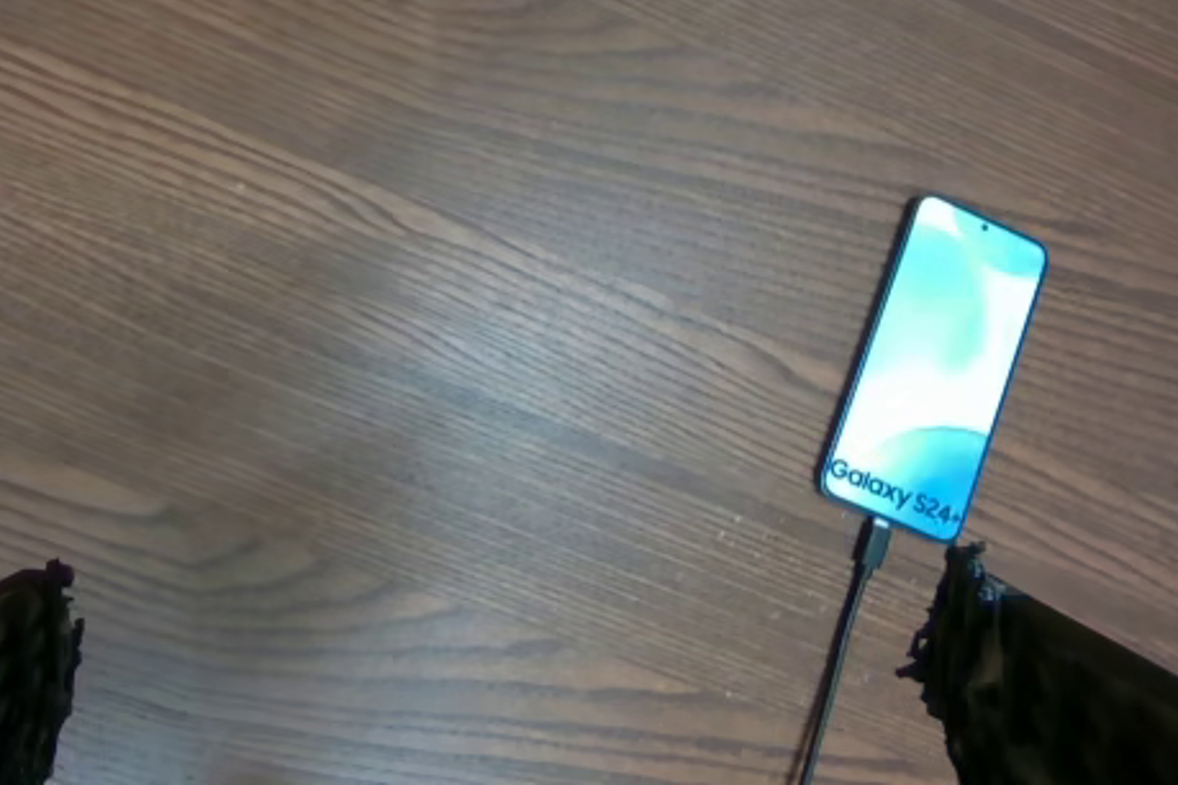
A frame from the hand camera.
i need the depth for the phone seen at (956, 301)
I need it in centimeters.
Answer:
~40.2 cm.
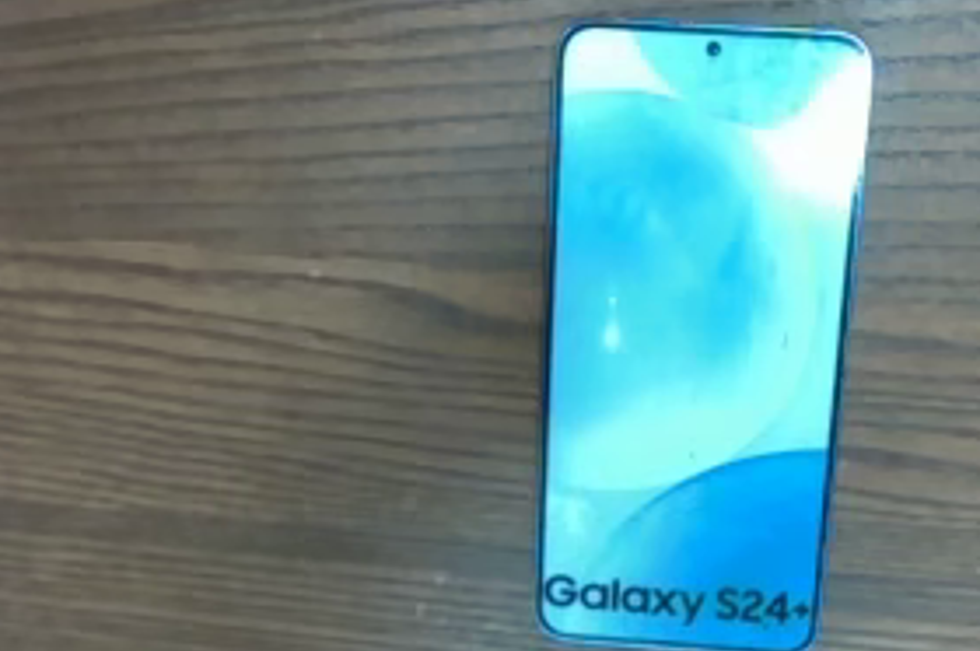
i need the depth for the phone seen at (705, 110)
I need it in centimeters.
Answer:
~27.1 cm.
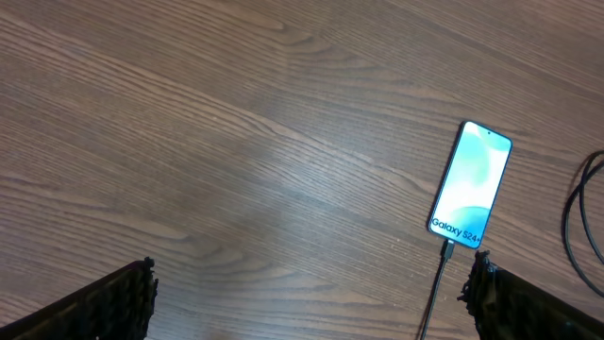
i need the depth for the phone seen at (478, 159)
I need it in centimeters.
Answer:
~40.3 cm.
